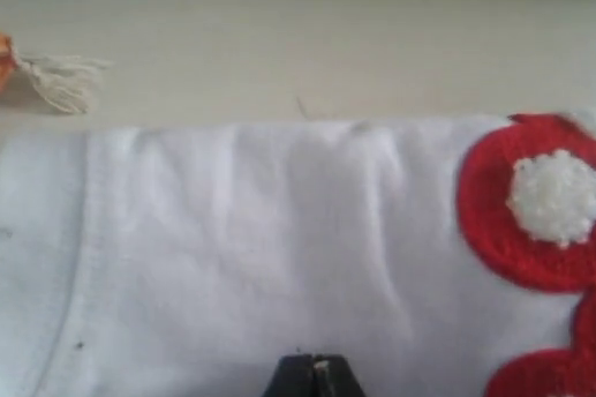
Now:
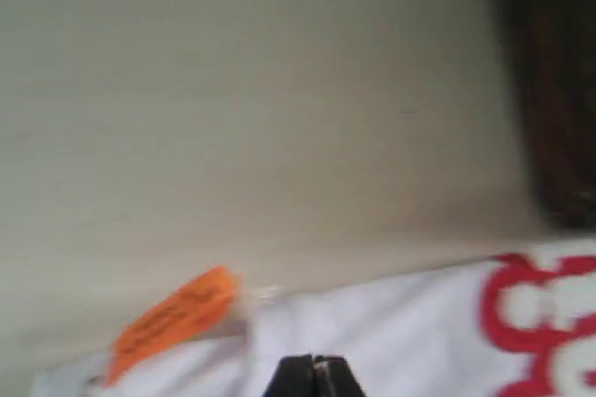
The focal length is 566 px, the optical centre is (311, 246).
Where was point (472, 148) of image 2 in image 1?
out of view
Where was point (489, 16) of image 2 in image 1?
out of view
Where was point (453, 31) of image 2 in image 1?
out of view
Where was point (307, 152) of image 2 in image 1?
out of view
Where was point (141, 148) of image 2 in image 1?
out of view
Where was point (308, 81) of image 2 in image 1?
out of view
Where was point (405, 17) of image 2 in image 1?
out of view
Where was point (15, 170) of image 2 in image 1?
out of view
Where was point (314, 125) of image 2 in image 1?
out of view
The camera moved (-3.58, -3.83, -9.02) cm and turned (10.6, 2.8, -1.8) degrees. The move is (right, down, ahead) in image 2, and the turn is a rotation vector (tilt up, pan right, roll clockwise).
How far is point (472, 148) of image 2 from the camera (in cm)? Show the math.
In image 1: out of view, so can't triangulate
Estimated depth: about 28.8 cm
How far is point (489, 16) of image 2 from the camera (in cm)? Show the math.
In image 1: out of view, so can't triangulate
Estimated depth: about 31.7 cm
